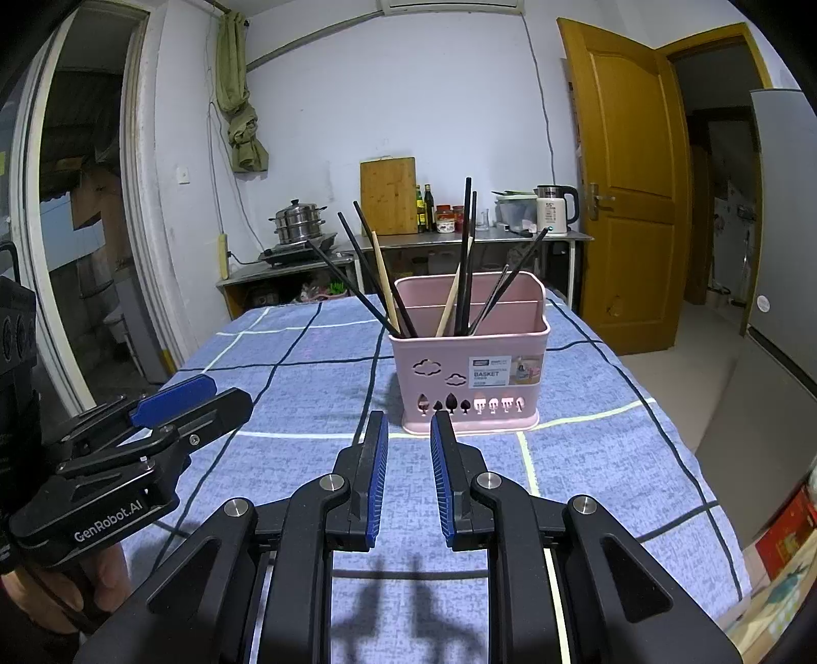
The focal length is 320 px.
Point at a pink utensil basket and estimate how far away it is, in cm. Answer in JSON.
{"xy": [491, 372], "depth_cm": 27.8}
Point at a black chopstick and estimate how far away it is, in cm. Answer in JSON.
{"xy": [398, 301], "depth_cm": 30.3}
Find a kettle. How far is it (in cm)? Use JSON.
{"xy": [551, 206], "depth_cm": 117.8}
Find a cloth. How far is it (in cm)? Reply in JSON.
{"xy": [316, 367], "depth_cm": 46.2}
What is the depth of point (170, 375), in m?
1.37
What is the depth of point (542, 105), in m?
1.30
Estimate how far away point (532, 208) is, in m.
1.38
